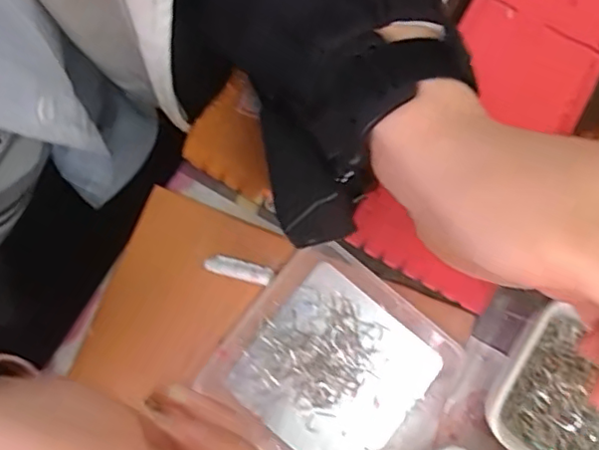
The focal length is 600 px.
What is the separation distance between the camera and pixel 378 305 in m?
0.32

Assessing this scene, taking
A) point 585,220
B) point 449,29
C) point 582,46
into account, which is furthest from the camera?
point 582,46

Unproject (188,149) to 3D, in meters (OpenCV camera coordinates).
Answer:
(-0.059, -0.041, 0.325)

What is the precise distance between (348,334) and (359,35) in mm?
156

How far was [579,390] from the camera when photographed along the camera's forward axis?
0.29 meters

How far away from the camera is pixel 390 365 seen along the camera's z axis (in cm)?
31.5

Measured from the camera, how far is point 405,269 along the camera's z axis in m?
0.30

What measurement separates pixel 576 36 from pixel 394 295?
0.18m

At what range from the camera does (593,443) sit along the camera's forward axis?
28.8 centimetres

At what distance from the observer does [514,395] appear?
0.31 metres

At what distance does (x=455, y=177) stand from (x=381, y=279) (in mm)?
124

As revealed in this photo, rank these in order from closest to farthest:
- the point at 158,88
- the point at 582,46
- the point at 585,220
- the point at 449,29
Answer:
the point at 585,220 < the point at 449,29 < the point at 158,88 < the point at 582,46

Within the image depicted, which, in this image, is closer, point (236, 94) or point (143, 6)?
point (143, 6)

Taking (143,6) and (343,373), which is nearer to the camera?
(143,6)

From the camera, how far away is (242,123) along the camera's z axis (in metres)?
0.33

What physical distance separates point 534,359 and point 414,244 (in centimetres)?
9.0

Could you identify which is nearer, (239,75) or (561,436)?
(561,436)

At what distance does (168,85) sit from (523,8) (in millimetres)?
201

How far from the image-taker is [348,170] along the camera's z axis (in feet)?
0.83

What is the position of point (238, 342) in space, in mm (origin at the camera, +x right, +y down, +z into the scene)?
(-31, 61, 317)

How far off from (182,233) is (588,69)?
0.795 feet

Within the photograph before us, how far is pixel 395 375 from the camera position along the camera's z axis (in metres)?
0.32

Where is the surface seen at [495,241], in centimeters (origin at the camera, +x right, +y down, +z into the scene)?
(6.6, 0.5, 19.8)
